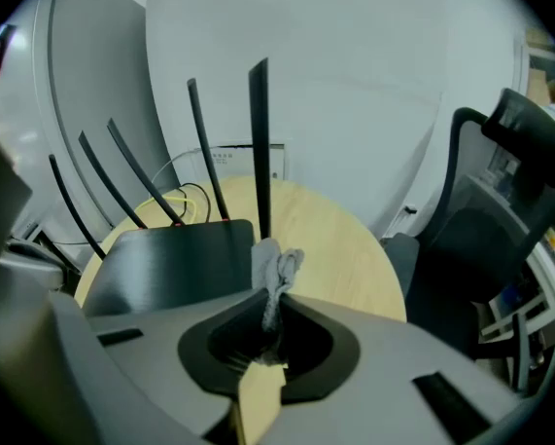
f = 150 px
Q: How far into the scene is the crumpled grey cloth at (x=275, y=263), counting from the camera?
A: Looks like 12.2 centimetres.
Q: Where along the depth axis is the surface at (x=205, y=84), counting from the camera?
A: It's 27.7 centimetres away.
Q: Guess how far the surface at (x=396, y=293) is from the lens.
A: I'd say 16.7 centimetres.
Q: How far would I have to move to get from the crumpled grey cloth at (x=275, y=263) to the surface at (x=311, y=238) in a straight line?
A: ~14.0 centimetres
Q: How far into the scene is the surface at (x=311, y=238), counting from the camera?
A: Around 24.8 centimetres.
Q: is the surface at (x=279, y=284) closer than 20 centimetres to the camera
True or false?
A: True
